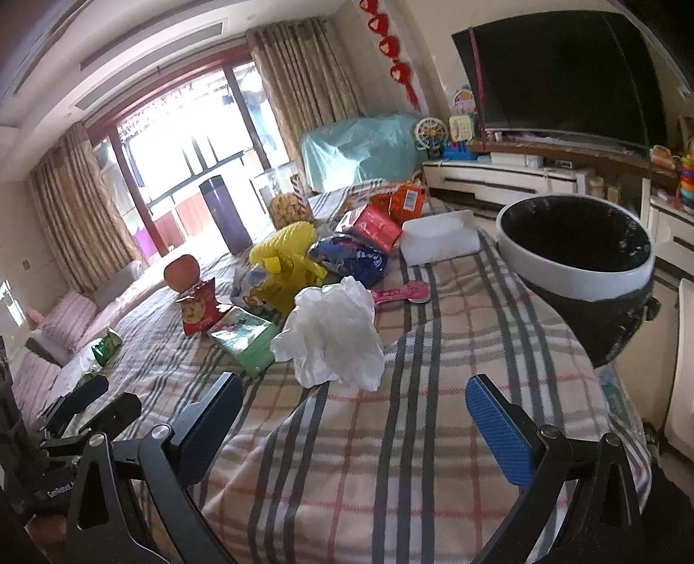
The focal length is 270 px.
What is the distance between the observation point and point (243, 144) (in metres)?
3.202

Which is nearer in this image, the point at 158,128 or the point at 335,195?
the point at 335,195

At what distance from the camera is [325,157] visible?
1990mm

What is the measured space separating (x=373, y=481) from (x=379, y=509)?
18mm

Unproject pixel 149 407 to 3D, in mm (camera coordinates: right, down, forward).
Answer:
(-238, 129, 228)

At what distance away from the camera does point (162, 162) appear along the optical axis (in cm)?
269.5

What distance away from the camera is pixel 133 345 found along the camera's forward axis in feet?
1.232

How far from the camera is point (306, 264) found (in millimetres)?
286

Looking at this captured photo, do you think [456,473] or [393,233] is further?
[393,233]

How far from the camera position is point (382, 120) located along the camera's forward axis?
1.813 metres

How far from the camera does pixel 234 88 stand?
1.840m

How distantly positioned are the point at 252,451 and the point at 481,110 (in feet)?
5.625

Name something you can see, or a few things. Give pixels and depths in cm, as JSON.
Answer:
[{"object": "green carton", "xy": [245, 338], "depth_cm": 23.4}, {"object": "trash bin", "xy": [577, 282], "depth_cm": 14.6}, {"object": "blue packet", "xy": [354, 260], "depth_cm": 26.6}, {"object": "crumpled white bag", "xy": [334, 334], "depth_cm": 17.1}, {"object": "red snack packet", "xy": [198, 310], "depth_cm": 30.9}]

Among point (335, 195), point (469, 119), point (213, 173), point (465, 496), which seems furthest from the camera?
point (213, 173)

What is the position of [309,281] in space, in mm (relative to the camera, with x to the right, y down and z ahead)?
(-46, -18, 289)

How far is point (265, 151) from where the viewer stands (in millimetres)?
2277

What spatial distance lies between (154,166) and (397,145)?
334.4 centimetres

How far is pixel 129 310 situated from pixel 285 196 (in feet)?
4.512
